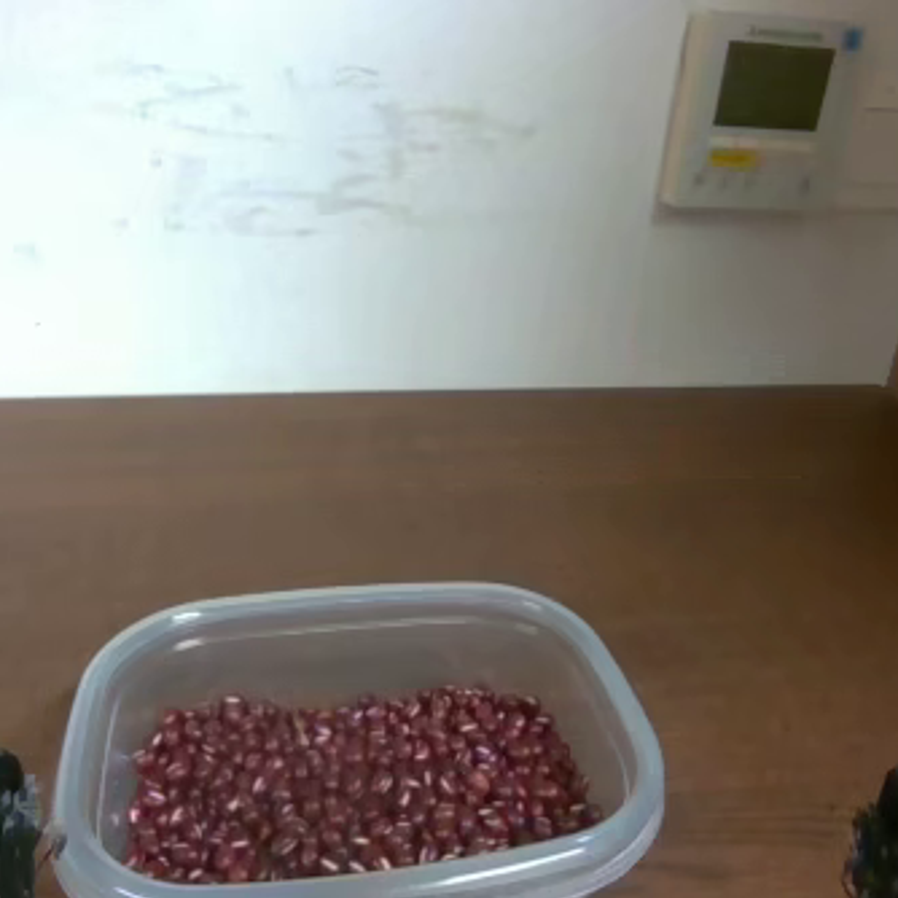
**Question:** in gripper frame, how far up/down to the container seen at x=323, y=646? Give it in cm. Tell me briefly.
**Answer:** It's 10.1 centimetres down in the gripper's frame.

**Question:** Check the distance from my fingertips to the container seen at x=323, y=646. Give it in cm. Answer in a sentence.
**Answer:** The container seen at x=323, y=646 sits 20.5 centimetres from the gripper's fingertips.

